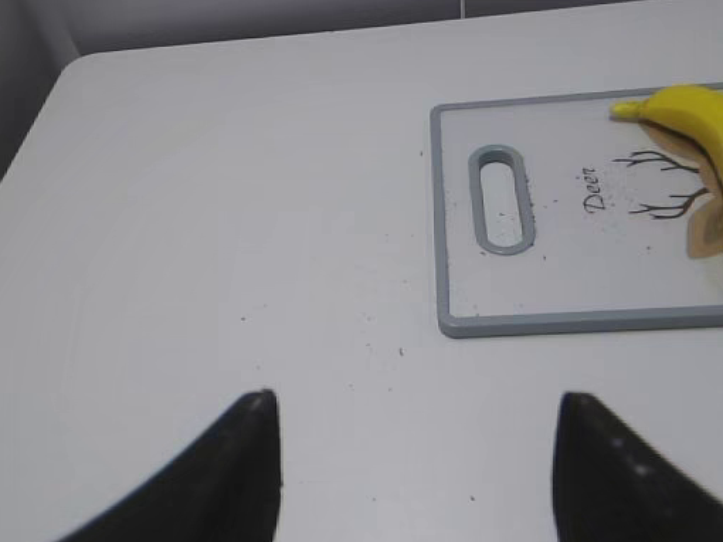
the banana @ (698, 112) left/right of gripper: right
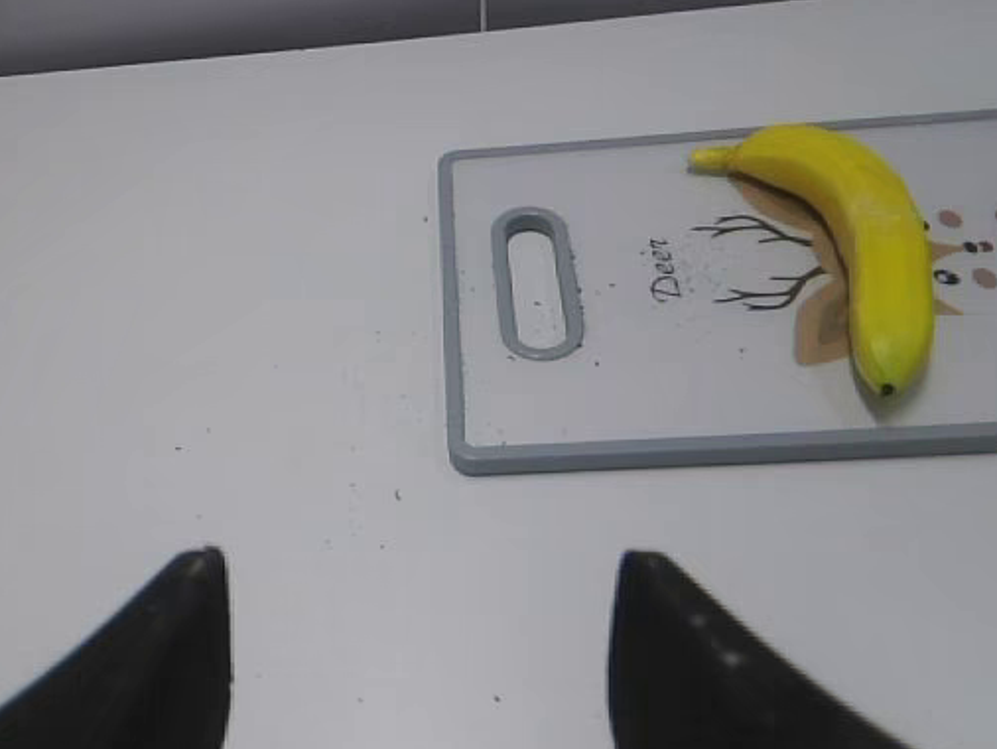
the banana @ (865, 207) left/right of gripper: right
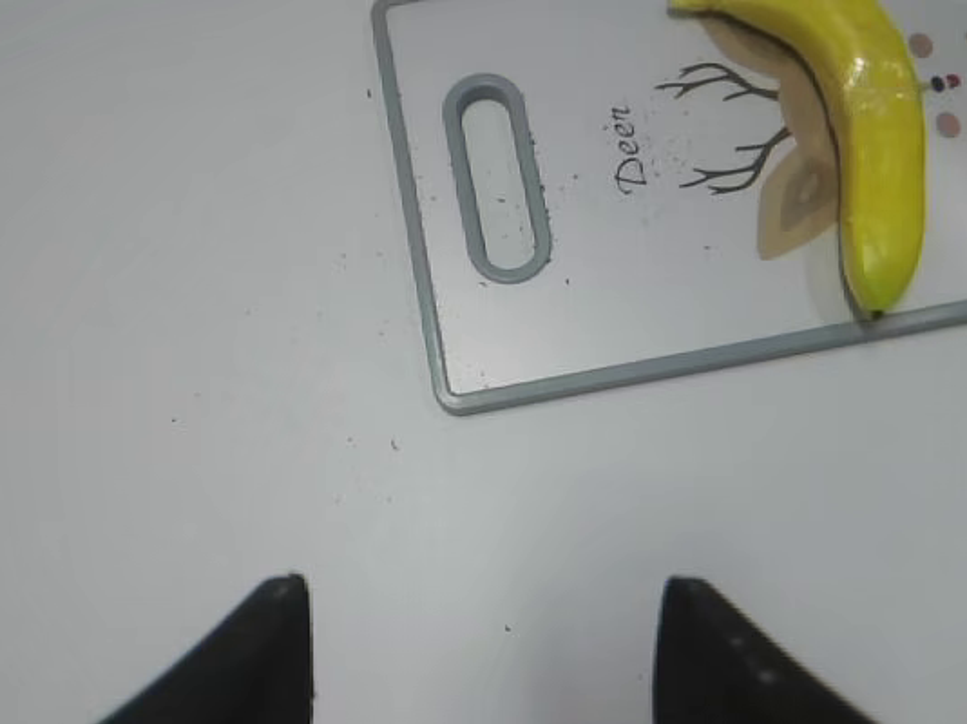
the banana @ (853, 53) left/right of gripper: right
